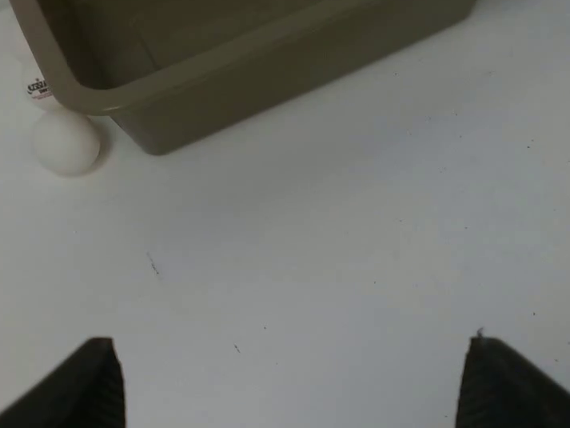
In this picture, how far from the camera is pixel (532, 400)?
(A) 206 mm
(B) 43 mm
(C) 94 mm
(C)
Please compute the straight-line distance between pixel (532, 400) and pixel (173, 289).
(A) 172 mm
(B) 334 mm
(B)
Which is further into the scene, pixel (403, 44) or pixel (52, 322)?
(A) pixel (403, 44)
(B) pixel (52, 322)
(A)
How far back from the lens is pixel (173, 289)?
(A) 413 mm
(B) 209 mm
(A)
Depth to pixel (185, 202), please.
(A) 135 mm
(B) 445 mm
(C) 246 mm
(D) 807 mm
(B)
